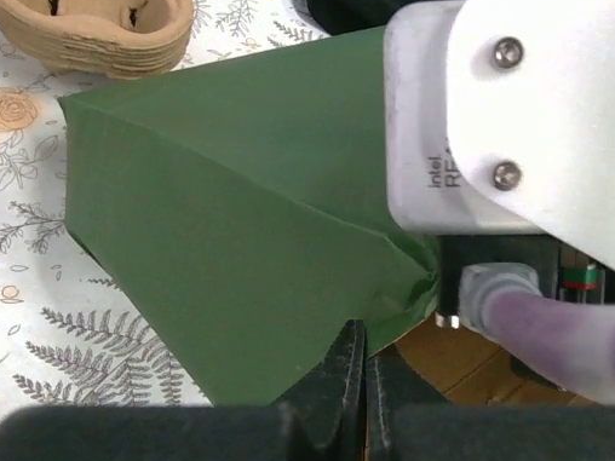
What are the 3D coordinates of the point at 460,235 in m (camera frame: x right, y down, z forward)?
(0.029, 0.001, 0.094)

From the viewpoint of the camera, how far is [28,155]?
1.115 ft

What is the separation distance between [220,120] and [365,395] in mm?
124

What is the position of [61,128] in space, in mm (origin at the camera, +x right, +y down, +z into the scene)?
(-153, -63, 353)

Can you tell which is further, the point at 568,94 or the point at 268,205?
the point at 268,205

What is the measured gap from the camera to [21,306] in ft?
1.01

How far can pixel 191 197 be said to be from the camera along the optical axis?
185mm

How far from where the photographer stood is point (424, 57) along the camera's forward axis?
91 mm

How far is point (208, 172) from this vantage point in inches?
6.96

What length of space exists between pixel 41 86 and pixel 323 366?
1.077 ft

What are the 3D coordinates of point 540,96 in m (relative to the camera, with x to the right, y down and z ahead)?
(0.039, -0.023, 0.084)

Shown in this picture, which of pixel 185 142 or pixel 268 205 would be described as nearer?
pixel 268 205

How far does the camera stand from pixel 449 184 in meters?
0.09

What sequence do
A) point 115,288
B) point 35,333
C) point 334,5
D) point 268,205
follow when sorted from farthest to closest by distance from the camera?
point 334,5, point 115,288, point 35,333, point 268,205

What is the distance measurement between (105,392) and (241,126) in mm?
198

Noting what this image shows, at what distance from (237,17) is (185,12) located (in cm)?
11.7

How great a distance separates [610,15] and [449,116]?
0.100ft

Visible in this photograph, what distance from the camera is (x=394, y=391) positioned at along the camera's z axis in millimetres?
88

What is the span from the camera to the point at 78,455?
3.4 centimetres

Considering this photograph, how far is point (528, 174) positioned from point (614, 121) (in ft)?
0.05

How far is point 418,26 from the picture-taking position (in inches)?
3.60

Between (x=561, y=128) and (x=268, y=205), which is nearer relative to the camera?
(x=561, y=128)

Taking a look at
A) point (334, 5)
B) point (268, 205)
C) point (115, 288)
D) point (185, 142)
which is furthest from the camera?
point (334, 5)
